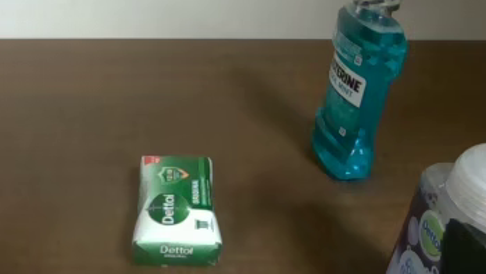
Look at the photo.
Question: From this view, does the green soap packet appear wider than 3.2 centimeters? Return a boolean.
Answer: True

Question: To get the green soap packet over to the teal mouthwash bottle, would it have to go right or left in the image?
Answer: right

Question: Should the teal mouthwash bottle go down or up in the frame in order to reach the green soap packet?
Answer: down

